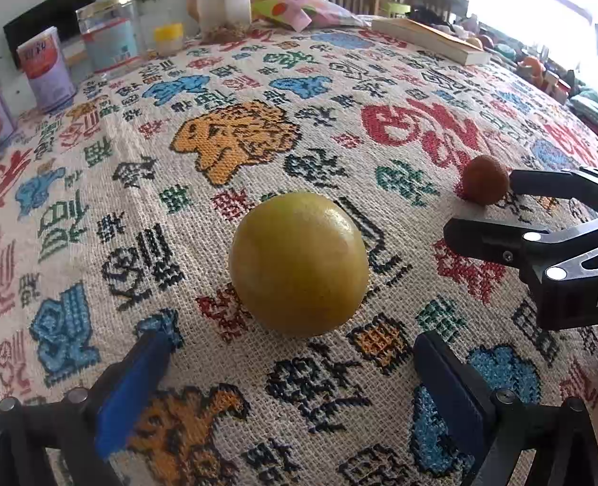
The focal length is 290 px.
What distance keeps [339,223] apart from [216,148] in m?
0.13

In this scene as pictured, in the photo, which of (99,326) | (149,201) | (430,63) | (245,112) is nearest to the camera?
(99,326)

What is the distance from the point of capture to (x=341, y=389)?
4.02 inches

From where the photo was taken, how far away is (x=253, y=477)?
0.08 meters

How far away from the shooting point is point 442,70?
1.077ft

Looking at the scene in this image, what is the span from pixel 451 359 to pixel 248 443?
0.254ft

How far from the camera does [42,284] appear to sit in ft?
0.40

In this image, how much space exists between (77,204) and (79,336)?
0.10 meters

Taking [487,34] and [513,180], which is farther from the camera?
[487,34]

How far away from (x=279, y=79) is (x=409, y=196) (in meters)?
0.19

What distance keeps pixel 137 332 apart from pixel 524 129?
1.307 feet

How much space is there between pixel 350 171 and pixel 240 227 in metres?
0.10

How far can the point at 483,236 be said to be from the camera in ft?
0.36

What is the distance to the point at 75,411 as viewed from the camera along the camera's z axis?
52mm

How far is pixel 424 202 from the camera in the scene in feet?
0.53

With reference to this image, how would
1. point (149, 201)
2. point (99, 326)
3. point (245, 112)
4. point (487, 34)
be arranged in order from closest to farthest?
point (99, 326)
point (149, 201)
point (245, 112)
point (487, 34)

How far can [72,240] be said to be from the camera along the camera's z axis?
0.14m

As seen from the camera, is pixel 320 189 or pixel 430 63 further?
pixel 430 63

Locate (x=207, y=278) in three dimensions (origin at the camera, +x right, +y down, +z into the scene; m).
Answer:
(-0.043, 0.017, 0.131)

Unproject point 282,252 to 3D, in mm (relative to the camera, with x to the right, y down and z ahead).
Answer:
(-5, 3, 88)

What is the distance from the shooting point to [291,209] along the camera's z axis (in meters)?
0.10

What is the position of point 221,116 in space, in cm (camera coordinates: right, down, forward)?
(-6.2, -10.3, 21.7)

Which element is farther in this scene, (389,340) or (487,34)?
(487,34)
